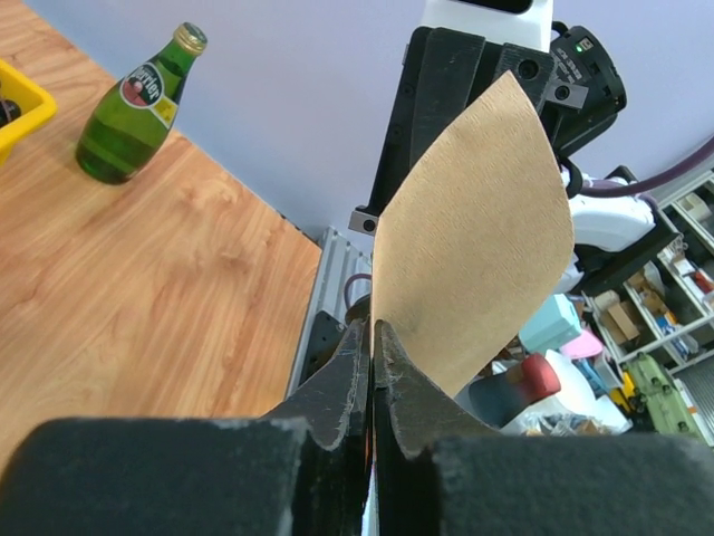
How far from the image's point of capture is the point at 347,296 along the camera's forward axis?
28.30 inches

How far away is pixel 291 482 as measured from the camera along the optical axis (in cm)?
3.1

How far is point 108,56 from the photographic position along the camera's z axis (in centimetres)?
68.2

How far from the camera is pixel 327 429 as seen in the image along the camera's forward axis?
0.071 m

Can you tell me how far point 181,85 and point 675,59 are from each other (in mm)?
624

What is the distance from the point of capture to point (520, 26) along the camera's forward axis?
0.205 meters

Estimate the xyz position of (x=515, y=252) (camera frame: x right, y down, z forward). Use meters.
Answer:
(0.042, -0.004, 0.127)

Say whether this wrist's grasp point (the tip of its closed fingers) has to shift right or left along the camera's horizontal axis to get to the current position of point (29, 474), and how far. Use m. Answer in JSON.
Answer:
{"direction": "left", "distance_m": 0.026}

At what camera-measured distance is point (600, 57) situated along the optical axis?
25.5 cm

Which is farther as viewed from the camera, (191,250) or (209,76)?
(209,76)

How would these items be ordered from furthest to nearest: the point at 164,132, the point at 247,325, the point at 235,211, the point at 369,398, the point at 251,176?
the point at 251,176, the point at 235,211, the point at 247,325, the point at 164,132, the point at 369,398

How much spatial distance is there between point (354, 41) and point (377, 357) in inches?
25.05

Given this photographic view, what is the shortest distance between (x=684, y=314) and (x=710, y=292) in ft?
0.859

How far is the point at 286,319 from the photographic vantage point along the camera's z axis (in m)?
0.604

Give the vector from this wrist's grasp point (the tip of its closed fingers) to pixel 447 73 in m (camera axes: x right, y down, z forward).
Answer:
(0.032, -0.097, 0.042)

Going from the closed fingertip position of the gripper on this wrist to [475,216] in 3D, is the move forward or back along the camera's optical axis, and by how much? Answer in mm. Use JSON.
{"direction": "back", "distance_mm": 23}

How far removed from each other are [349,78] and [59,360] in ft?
1.663

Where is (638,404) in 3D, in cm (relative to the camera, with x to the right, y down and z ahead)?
(220.9, 107.2, 366.6)

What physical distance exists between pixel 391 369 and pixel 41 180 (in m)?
0.487

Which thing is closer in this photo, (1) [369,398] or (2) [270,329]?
(1) [369,398]

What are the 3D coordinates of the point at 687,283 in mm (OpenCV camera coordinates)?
(2765, 126, 3898)

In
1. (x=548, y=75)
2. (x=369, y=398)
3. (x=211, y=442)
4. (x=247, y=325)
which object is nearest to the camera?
(x=211, y=442)

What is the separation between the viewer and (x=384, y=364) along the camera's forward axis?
4.11 inches

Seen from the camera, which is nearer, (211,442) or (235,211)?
(211,442)

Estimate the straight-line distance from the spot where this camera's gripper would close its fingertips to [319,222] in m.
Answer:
0.682

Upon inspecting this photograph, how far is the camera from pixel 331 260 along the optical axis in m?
0.762

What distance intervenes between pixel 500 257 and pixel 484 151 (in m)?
0.028
